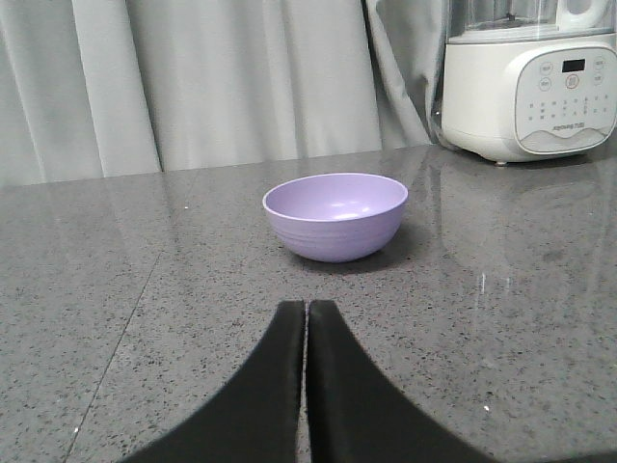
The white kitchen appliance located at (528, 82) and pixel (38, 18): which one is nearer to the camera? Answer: white kitchen appliance located at (528, 82)
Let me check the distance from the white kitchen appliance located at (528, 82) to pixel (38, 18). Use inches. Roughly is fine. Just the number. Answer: 28
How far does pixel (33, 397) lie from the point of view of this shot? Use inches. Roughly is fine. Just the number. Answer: 12
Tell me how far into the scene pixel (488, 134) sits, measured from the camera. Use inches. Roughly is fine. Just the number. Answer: 26
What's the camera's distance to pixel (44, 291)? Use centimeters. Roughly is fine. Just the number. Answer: 44
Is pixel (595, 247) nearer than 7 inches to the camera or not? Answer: Nope
